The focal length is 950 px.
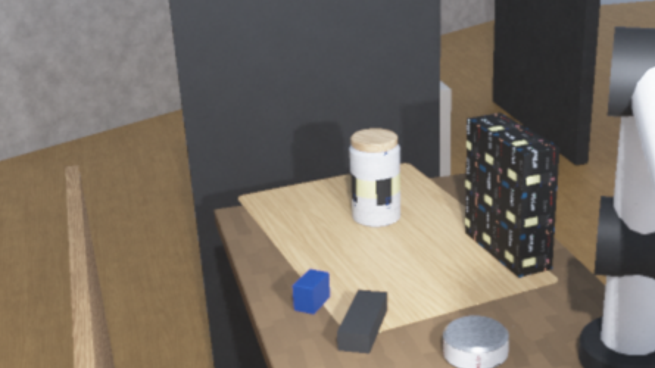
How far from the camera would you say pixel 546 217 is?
1.361 metres

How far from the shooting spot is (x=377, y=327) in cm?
126.5

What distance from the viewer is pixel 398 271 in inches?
56.11

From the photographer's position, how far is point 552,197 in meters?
1.352

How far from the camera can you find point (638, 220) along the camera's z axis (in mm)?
1054

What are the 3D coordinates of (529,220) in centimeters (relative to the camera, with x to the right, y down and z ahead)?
(29.2, 5.2, 135.1)

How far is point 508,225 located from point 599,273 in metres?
0.294

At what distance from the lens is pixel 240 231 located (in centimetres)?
157.7

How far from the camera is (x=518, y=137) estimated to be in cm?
136.4

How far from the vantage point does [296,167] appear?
77.29 inches

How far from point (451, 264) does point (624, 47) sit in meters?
0.550

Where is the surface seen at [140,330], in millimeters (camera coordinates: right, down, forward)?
(-553, 439, 2902)

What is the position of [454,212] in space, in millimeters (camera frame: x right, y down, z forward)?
(216, 49, 1603)

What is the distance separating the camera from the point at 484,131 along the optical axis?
1.401 meters
